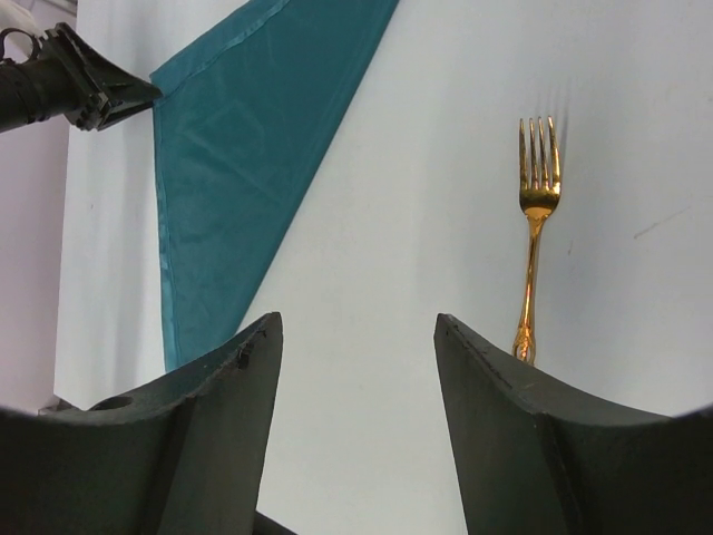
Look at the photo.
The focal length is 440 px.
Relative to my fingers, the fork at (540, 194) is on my right.
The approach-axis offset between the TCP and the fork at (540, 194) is 6in.
